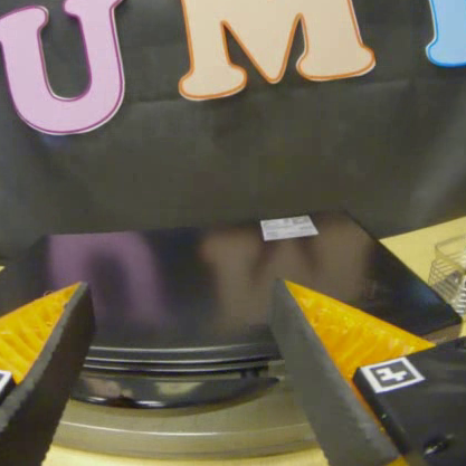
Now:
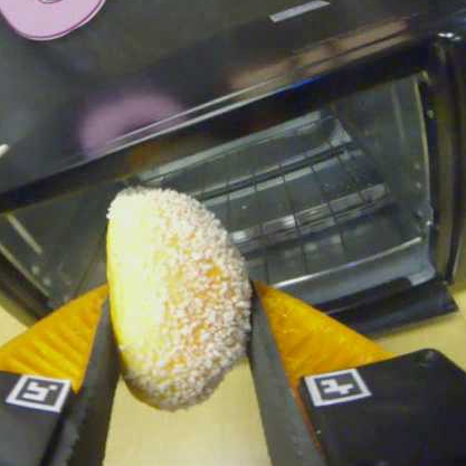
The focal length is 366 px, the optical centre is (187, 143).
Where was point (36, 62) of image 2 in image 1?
[25, 145]
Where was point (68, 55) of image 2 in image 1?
[58, 153]
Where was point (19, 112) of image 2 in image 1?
out of view
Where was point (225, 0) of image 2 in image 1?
[220, 152]
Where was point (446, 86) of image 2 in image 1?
hidden
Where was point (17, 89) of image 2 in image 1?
out of view
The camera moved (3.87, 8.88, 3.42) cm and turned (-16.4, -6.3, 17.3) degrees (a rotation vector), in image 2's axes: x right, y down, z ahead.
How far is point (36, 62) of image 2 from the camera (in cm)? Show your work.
Match in image 1: (25, 145)
Lens distortion: too large to triangulate
Estimated depth ~ 68.0 cm
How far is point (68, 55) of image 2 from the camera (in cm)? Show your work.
Match in image 1: (58, 153)
Lens distortion: too large to triangulate
Estimated depth ~ 66.4 cm
